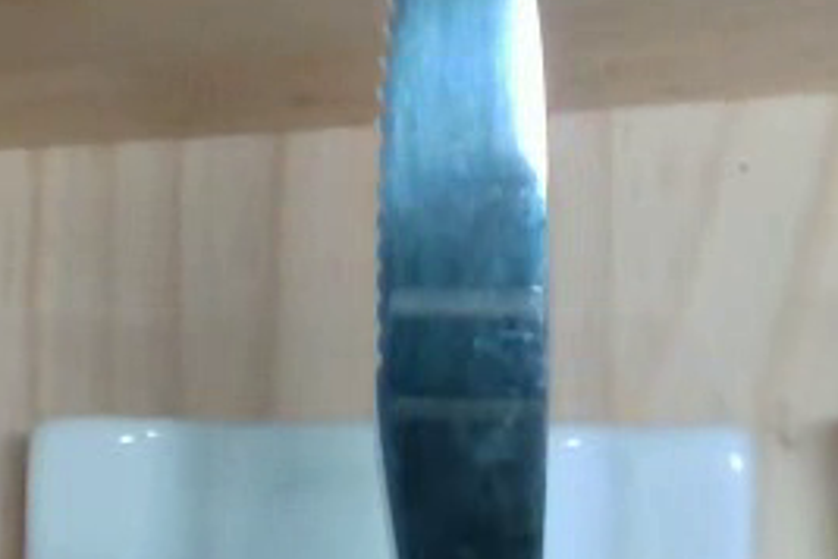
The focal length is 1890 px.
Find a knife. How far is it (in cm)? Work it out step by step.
Location: (466, 274)
Opposite edges: (378, 296), (544, 296)
Size in pixels = 544 - 378 = 166 px
Physical size ≈ 1.5 cm
Depth = focal length · physical size / size in pixels = 1890 · 1.5 / 166 = 17.1 cm
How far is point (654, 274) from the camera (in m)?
0.281
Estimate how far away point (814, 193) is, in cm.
27.8
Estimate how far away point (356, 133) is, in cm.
29.4
